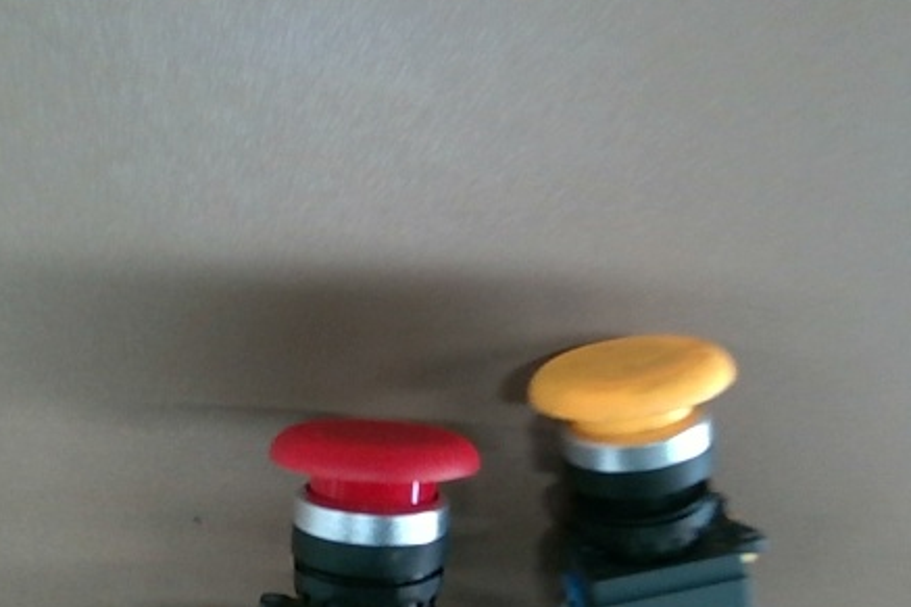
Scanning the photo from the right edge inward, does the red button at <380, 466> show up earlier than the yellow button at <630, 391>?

no

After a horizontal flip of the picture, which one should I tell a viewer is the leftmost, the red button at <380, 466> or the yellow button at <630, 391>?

the yellow button

